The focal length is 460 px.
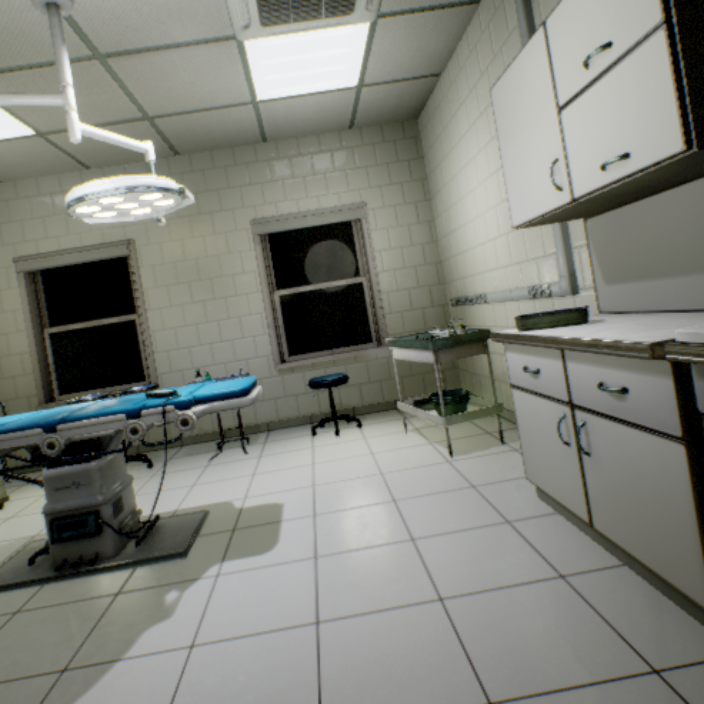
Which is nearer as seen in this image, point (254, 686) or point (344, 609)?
point (254, 686)

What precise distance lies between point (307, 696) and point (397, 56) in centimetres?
429

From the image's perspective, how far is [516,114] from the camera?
7.57 ft

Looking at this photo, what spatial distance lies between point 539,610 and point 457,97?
3.91m

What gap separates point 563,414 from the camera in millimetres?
2130

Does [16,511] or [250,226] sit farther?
[250,226]

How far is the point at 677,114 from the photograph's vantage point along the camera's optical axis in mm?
1413

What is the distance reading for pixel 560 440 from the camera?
2219 mm

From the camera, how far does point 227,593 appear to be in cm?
218

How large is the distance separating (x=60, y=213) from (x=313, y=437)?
3.82 meters

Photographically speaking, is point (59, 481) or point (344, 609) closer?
point (344, 609)

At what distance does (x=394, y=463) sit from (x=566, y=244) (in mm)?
1950

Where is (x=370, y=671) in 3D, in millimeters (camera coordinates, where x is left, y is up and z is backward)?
(-55, -1059, -1612)

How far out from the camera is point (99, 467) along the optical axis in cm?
259

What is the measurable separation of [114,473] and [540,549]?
2.36 m

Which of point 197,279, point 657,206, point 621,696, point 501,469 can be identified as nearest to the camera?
point 621,696

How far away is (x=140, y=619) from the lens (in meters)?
2.07

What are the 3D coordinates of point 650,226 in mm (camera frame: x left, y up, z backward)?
(-1376, 591, -2171)

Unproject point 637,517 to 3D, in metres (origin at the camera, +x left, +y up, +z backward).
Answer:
(-1.03, -0.59, -1.77)

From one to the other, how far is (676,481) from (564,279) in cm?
160

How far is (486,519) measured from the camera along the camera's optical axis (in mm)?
2532

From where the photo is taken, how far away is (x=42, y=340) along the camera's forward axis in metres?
5.09

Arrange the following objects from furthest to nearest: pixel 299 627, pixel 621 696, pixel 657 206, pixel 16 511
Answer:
pixel 16 511 → pixel 657 206 → pixel 299 627 → pixel 621 696
